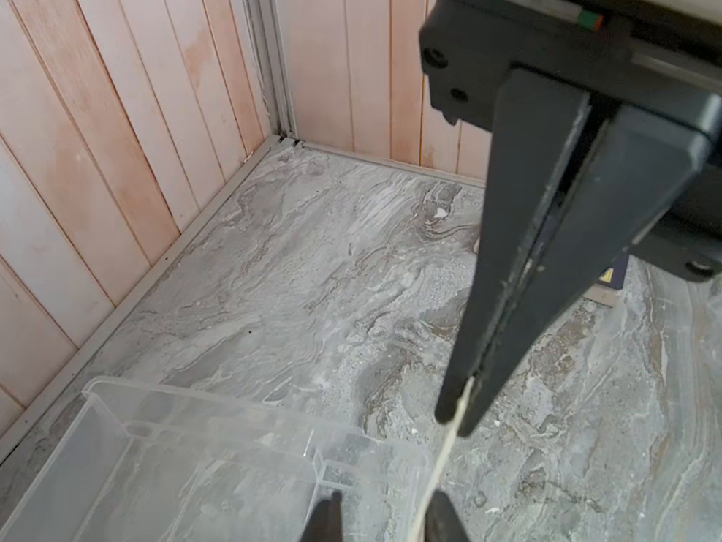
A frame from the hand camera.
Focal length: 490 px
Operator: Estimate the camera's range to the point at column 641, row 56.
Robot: roughly 98 millimeters
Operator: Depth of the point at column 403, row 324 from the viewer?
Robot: roughly 585 millimeters
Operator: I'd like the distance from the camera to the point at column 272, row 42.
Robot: roughly 757 millimeters
